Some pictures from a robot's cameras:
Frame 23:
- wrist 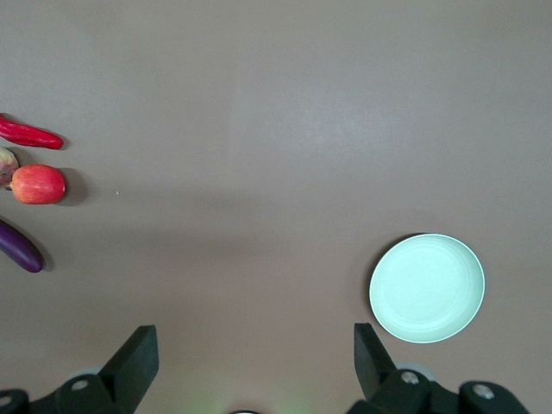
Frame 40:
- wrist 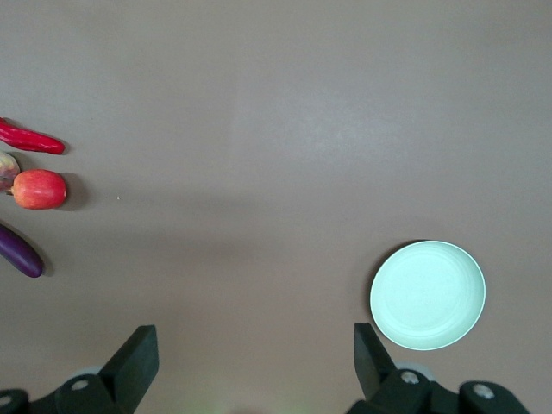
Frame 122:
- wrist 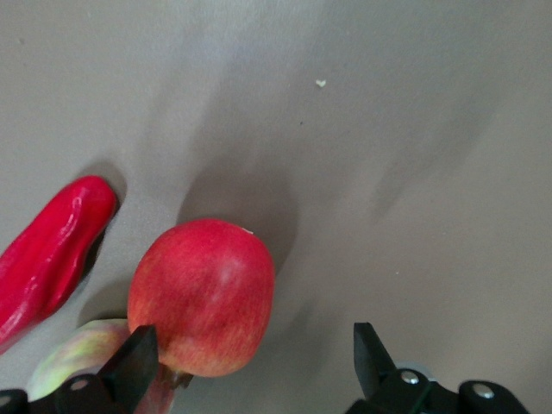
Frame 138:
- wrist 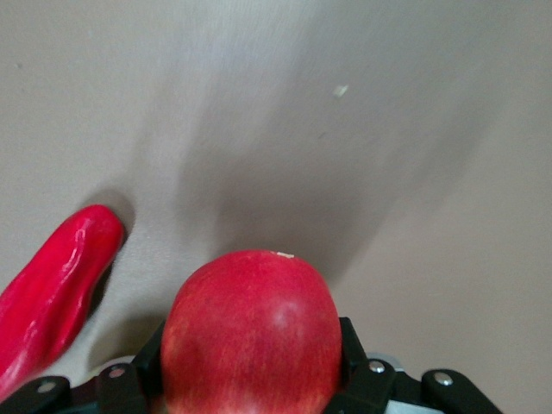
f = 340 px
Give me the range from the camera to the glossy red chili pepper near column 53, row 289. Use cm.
14.8 centimetres
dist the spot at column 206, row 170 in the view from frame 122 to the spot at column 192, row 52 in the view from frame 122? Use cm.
6.1 centimetres
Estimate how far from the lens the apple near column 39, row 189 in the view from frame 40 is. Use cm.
56.3 centimetres
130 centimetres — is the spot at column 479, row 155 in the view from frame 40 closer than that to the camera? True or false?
true
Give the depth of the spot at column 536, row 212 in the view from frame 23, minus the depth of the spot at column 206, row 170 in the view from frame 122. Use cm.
45.4 centimetres
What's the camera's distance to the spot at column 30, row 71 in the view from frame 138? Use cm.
15.3 centimetres
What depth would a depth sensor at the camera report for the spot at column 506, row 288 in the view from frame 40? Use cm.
66.5 centimetres
